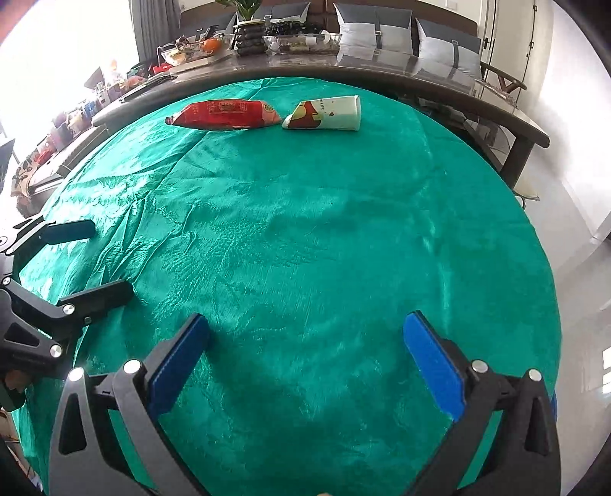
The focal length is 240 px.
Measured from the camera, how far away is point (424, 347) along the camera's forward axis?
3.31 inches

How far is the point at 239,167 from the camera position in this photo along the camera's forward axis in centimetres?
18.7

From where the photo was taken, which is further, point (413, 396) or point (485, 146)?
point (485, 146)

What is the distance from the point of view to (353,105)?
18.9 centimetres

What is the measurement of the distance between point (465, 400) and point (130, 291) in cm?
17.3

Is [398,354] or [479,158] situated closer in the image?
[398,354]

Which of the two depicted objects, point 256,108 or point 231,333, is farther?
point 256,108

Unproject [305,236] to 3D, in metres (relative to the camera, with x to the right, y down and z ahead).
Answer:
(0.000, -0.010, 0.141)

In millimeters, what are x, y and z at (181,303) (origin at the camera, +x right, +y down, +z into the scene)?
(-68, 28, 115)

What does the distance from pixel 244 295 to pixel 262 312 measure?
0.56 inches

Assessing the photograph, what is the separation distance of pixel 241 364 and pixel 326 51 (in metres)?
0.727

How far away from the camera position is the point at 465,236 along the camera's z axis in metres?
0.140

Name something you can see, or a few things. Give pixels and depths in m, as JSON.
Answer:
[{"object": "crushed white paper cup", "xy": [327, 114], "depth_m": 0.200}, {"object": "green cloth", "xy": [305, 237], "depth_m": 0.141}, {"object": "red snack packet", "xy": [225, 114], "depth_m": 0.204}]

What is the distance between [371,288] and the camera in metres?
0.121

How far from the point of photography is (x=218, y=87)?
0.367 m

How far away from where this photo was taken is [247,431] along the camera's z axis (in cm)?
7.9

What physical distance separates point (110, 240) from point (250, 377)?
156mm

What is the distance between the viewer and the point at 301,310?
11.5 cm
